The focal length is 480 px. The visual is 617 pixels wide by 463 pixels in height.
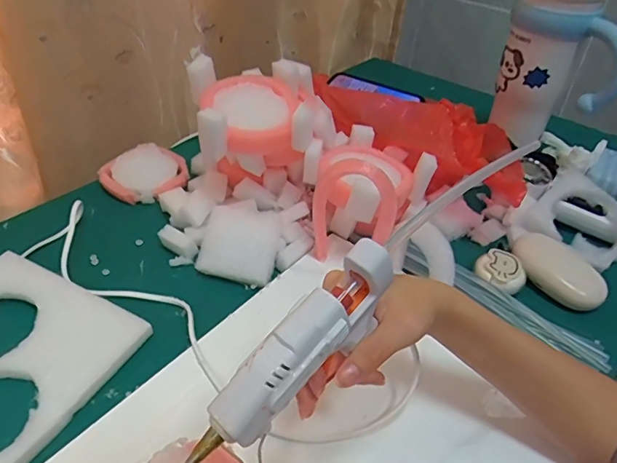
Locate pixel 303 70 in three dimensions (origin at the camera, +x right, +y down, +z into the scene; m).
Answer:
(-0.005, -0.176, 0.531)

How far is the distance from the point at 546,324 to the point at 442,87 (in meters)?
0.562

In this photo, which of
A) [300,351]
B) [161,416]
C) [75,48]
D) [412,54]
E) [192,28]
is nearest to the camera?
[300,351]

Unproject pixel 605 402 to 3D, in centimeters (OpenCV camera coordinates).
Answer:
(20.7, 11.9, 33.7)

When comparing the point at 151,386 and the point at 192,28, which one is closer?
the point at 151,386

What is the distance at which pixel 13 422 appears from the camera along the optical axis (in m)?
0.361

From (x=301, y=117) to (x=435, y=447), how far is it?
1.035ft

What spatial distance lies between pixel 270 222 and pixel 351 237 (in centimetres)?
10.0

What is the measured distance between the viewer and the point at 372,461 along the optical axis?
0.354 metres

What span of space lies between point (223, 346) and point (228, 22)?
22.55 inches

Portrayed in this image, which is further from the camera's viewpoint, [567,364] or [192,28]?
[192,28]

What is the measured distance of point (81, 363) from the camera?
0.402 m

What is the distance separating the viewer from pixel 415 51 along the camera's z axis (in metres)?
1.248

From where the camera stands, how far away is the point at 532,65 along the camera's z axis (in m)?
0.606

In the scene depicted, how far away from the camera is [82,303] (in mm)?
444

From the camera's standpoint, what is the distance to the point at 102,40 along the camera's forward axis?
26.63 inches

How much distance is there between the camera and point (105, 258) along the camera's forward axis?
20.27 inches

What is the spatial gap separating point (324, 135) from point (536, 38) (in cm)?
29.6

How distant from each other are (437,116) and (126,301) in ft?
1.278

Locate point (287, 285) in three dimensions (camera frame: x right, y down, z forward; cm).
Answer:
(-2.1, 5.4, 48.5)

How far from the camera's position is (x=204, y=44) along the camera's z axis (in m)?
0.751

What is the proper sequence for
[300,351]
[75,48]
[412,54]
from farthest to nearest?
[412,54], [75,48], [300,351]

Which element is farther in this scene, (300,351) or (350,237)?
(350,237)
